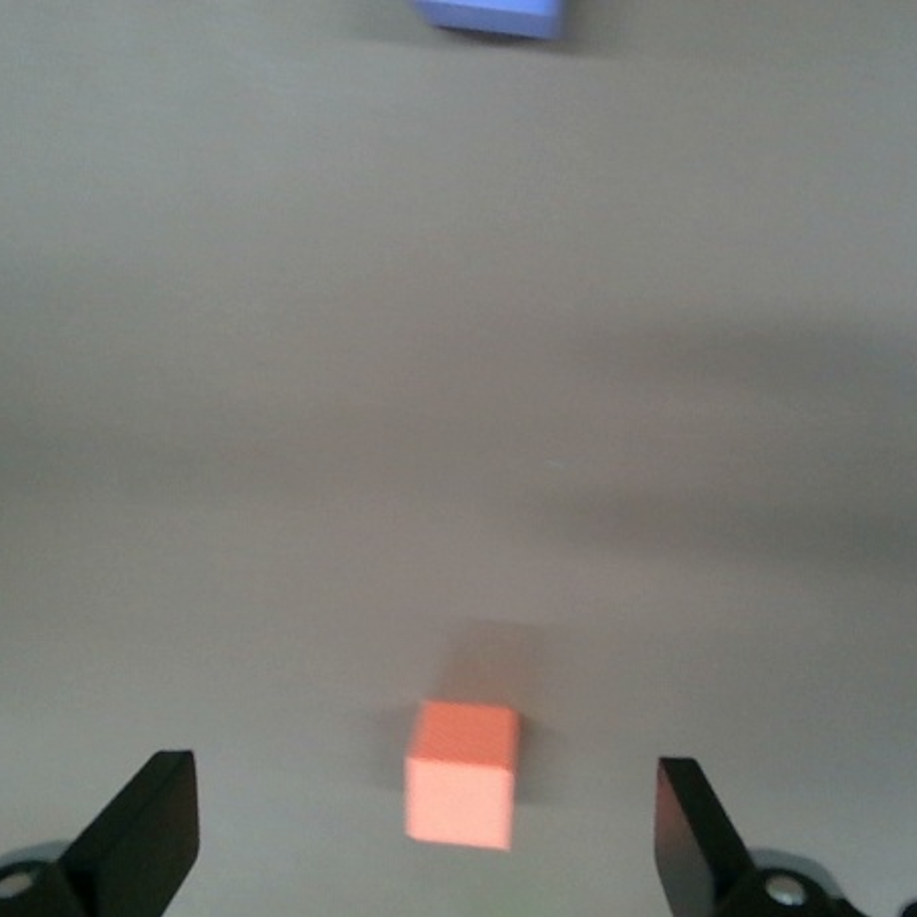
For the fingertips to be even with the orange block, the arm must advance 0.296 m.
